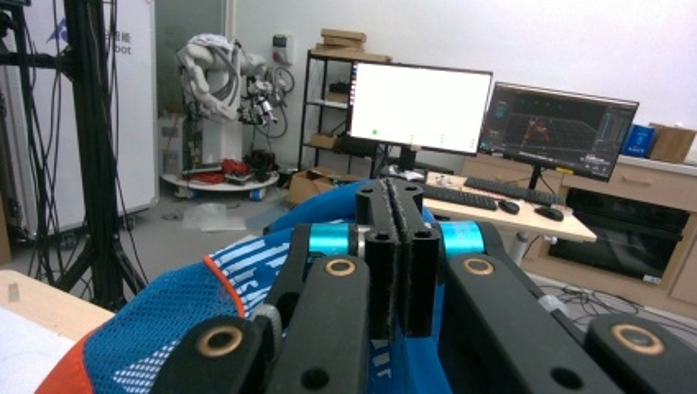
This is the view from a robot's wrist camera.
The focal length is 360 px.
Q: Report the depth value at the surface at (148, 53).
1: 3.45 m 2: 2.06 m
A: 2
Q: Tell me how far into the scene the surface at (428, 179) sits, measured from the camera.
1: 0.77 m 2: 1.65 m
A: 2
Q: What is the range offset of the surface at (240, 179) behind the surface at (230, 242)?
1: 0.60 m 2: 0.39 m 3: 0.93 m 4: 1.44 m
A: 1
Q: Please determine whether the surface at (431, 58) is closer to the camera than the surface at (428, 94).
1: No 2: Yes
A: 1
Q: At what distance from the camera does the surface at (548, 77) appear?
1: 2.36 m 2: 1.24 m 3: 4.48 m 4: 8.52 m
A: 1
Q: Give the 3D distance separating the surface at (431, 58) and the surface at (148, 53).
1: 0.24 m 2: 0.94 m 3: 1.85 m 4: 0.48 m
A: 3
